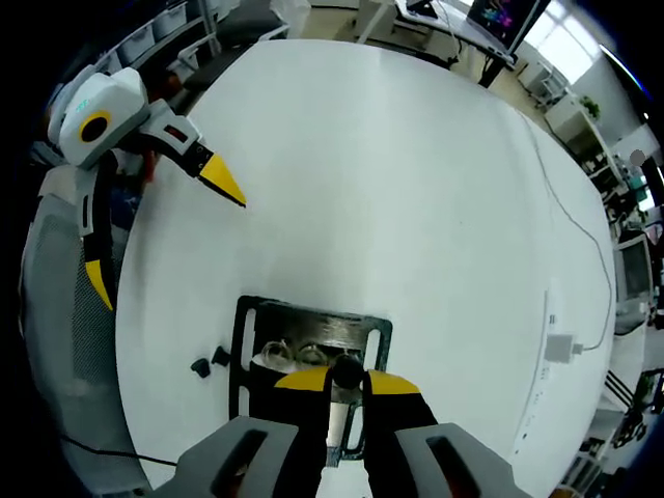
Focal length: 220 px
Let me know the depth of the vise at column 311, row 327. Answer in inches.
6
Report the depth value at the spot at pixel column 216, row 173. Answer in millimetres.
133
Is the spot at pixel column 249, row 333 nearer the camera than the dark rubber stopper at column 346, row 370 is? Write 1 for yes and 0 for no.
0
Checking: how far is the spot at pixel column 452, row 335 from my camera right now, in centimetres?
20
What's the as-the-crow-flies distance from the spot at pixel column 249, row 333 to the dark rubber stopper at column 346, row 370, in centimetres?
10
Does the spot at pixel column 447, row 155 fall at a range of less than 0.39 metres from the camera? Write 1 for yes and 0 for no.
1
